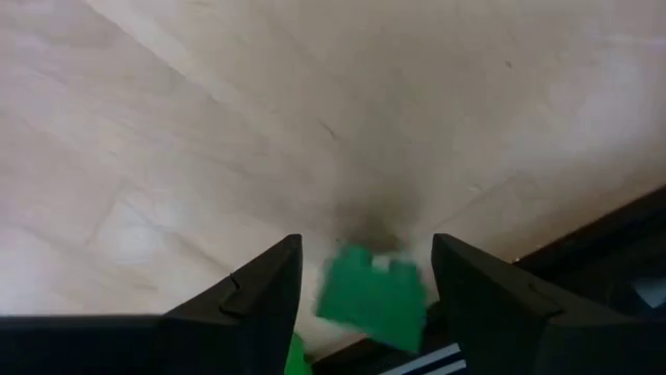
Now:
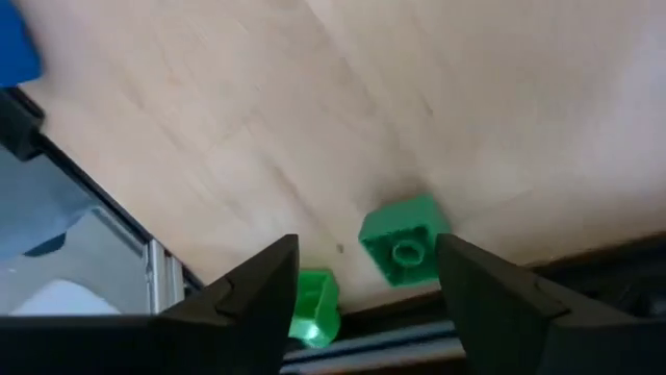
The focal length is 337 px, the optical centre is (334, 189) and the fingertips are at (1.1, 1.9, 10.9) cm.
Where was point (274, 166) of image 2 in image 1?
[176, 235]
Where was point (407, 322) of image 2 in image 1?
[386, 363]
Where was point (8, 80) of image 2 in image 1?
out of view
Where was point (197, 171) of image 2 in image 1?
[85, 260]
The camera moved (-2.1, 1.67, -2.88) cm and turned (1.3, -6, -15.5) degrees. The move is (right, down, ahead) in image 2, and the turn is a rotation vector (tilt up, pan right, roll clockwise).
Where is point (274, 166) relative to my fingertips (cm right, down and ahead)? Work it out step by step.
In image 1: (176, 235)
Lens distortion: small
Corrected for the turn = (176, 235) rotated by (-1.3, 6, 15.5) degrees = (209, 203)
Shift in x = 209 − 274 = -65 px
Pixels from centre = 209 − 334 = -125 px
Depth = (focal length × move right − pixels from centre × move ahead) / shift = (337 × (-2.1) − (-125) × (-2.88)) / (-65) = (-707.7 − 360) / (-65) = -1067.7 / (-65) = 16.4 cm
Right of the camera = (x − centre x) × depth / focal length = (274 − 334) × 16.4 / 337 = -2.9 cm
Down from the camera = (y − centre y) × depth / focal length = (166 − 189) × 16.4 / 337 = -1.1 cm
Offset = (right, down, depth) − fingertips = (-2.9, -1.1, 16.4) − (1.1, 1.9, 10.9) = (-4.0, -3.0, 5.5) cm
Would closing now pinch that exact spot? no
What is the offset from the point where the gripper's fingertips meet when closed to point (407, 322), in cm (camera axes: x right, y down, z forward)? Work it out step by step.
In image 1: (386, 363)
Lens distortion: small
Corrected for the turn = (386, 363) rotated by (-1.3, 6, 15.5) degrees = (372, 388)
Shift in y = 388 − 322 = 66 px
Pixels from centre = 388 − 189 = 199 px
Depth = (focal length × move down − pixels from centre × move ahead) / shift = (337 × 1.67 − 199 × (-2.88)) / 66 = (562.79 − (-573.12)) / 66 = 1135.91 / 66 = 17.2 cm
Right of the camera = (x − centre x) × depth / focal length = (407 − 334) × 17.2 / 337 = 3.7 cm
Down from the camera = (y − centre y) × depth / focal length = (322 − 189) × 17.2 / 337 = 6.8 cm
Offset = (right, down, depth) − fingertips = (3.7, 6.8, 17.2) − (1.1, 1.9, 10.9) = (2.6, 4.9, 6.3) cm
Would closing now pinch that exact spot? no
